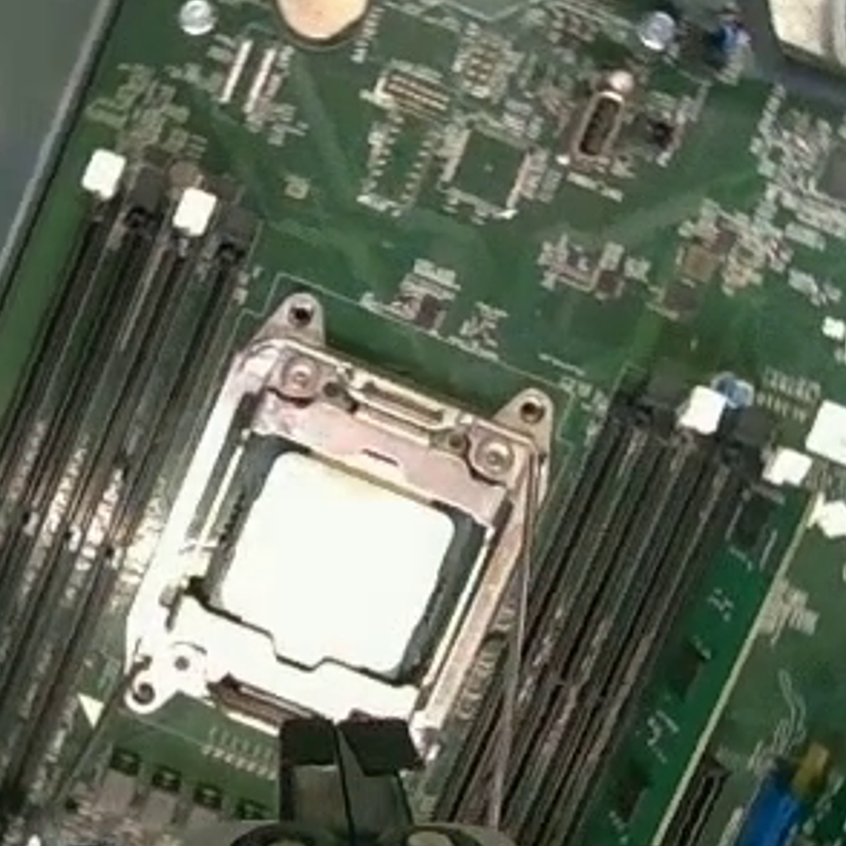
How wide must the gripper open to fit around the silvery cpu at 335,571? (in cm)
approx. 4.5cm

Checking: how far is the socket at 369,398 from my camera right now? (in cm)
approx. 25.3cm

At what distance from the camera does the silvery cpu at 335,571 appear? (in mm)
approx. 253mm

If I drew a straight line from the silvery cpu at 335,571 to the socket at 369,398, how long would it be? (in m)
approx. 0.039m

